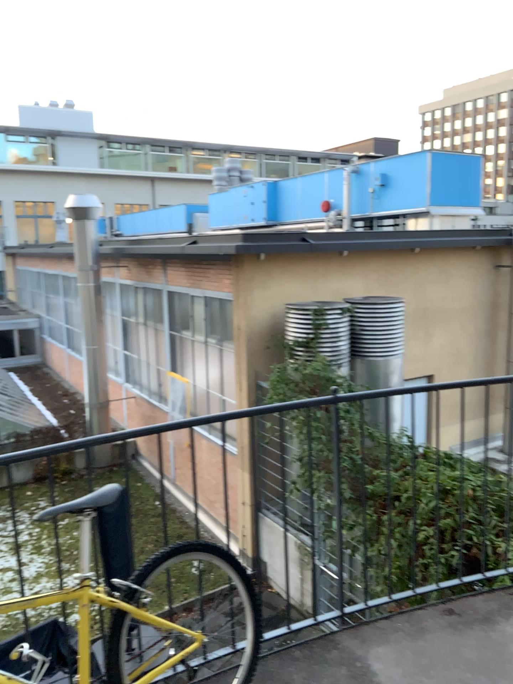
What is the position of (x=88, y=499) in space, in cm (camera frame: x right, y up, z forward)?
(-56, -55, 190)

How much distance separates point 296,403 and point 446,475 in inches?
34.6

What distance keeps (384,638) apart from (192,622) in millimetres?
851

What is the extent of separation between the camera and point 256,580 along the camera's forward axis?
2.29m

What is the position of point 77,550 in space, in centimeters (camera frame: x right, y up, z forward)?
(-58, -70, 185)

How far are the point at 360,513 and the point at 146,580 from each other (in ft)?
3.18

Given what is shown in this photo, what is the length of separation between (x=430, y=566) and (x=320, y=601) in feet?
1.86

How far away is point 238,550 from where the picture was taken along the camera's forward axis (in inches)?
88.7

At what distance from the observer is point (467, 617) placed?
251 centimetres

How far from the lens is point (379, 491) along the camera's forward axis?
2520 mm

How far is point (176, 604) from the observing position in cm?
210

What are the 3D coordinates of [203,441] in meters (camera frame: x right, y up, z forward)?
(-0.20, -0.40, 2.14)

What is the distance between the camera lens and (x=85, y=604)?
1.78 m

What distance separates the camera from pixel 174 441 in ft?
6.95

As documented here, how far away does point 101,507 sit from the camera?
1.92 m

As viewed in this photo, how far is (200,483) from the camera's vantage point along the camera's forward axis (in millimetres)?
2184
